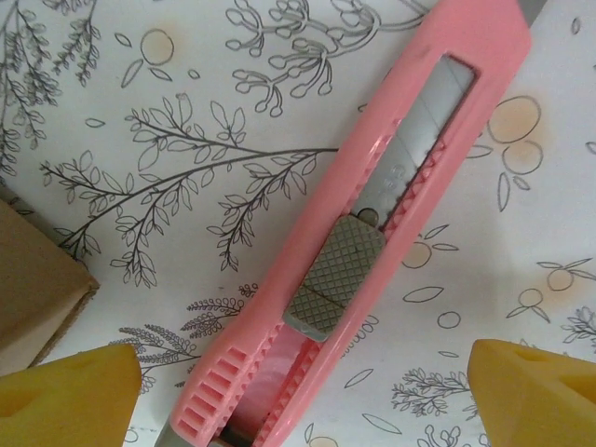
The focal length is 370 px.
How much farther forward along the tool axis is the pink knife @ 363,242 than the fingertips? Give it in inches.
0.4 inches
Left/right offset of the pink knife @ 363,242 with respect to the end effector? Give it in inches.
0.6 inches right
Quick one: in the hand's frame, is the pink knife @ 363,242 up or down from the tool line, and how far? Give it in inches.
1.2 inches up
